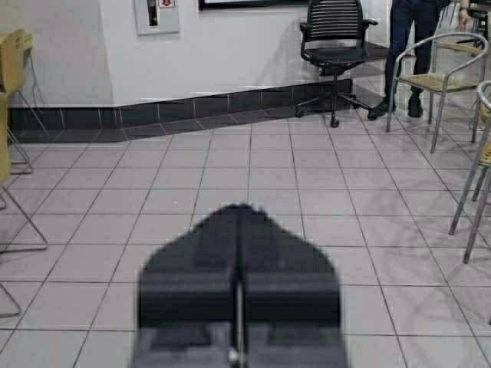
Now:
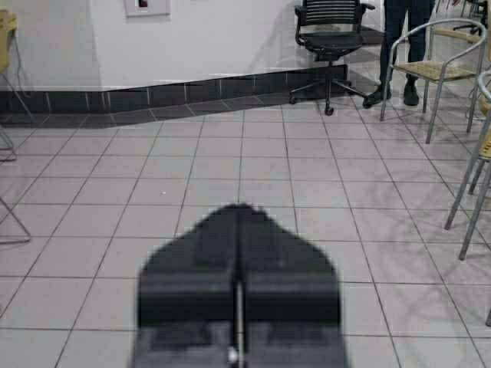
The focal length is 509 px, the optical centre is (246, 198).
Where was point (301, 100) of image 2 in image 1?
[308, 113]
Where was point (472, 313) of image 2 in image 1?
[477, 313]
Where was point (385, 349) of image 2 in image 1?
[391, 348]
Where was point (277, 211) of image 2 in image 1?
[285, 218]
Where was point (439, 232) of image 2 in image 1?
[444, 237]
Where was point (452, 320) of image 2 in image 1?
[457, 320]
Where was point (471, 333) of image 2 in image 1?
[475, 332]
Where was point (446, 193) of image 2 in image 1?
[451, 200]
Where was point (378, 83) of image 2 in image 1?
[383, 95]
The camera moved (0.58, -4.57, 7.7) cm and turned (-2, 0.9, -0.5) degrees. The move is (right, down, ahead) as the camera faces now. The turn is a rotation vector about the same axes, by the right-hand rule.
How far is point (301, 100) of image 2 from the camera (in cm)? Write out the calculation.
Same point in image 1: (308, 113)
Lens distortion: small
Without the rotation = (308, 113) rotated by (2, -0.9, 0.5) degrees = (301, 95)
Parallax in y = 95 - 100 = -5 px, too small to triangulate
Estimated depth ≈ 375.6 cm
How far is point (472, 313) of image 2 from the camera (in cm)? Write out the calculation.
Same point in image 1: (477, 313)
Lens distortion: small
Without the rotation = (477, 313) rotated by (2, -0.9, 0.5) degrees = (465, 296)
Parallax in y = 296 - 313 = -17 px
Pixels from centre = 296 - 198 = 98 px
Depth = (focal length × move down - pixels from centre × move ahead) / parallax = (509 × (-4.57) - 98 × 7.7) / (-17) = (-2326.13 - 754.6) / (-17) = -3080.73 / (-17) = 181.2 cm
